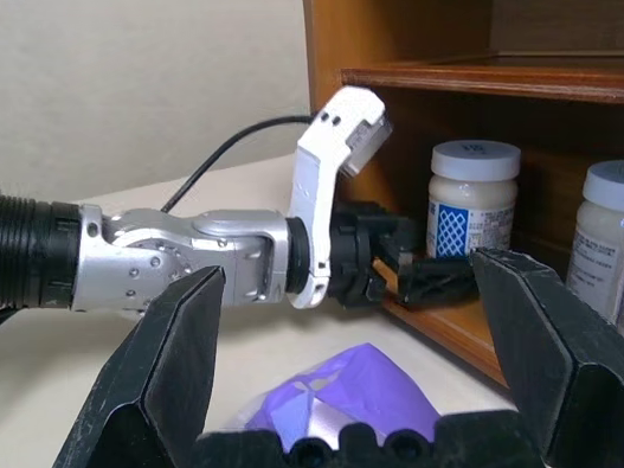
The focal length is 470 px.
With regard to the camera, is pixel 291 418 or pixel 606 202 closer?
pixel 291 418

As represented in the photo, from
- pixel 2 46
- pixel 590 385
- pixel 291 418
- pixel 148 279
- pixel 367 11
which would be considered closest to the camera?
pixel 590 385

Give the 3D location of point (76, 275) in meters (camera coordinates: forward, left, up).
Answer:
(0.218, 0.113, -0.020)

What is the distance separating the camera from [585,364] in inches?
2.67

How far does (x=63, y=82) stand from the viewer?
0.871 m

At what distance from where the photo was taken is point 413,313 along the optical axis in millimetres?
293

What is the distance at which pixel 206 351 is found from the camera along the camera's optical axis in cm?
9.4

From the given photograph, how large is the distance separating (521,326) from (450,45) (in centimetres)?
33.2

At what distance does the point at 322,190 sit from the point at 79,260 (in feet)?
0.420

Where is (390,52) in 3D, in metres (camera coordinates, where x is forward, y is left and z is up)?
(0.335, -0.055, 0.129)

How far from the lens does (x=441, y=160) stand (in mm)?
294

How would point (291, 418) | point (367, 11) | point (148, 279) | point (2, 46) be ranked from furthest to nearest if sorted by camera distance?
point (2, 46), point (367, 11), point (148, 279), point (291, 418)

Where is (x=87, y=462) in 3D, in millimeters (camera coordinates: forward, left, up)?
(59, 29, -30)

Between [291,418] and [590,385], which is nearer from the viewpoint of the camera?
[590,385]

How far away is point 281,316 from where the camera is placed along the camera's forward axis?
31.7cm

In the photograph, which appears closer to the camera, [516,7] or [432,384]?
[432,384]

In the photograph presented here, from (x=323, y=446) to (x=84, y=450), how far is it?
3.2 centimetres

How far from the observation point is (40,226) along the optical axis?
0.213 meters

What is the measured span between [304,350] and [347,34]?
20.5cm

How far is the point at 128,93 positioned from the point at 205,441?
3.265ft

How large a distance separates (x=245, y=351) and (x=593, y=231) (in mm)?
203

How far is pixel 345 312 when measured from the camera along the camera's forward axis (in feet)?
1.068

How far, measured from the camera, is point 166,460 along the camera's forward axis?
0.071m
